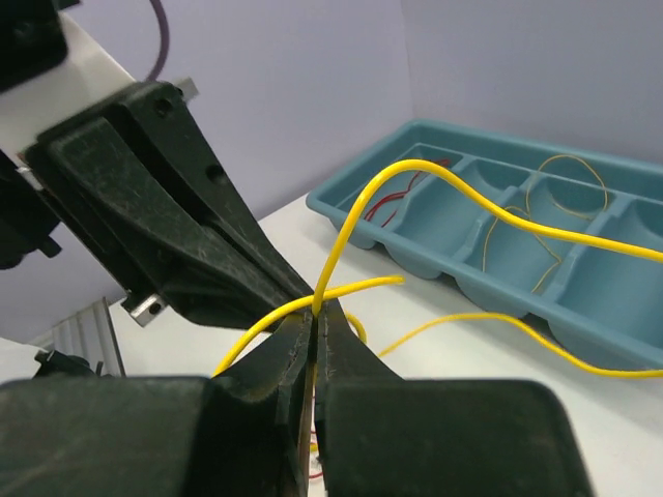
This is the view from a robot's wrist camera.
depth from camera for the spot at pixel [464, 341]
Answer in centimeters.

50.3 centimeters

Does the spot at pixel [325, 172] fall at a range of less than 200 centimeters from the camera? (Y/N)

Y

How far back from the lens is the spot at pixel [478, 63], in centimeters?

70.7 centimeters

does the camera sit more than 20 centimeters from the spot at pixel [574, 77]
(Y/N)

Y

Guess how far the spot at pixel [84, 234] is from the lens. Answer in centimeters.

17.3 centimeters

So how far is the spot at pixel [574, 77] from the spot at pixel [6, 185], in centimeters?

67.0 centimeters

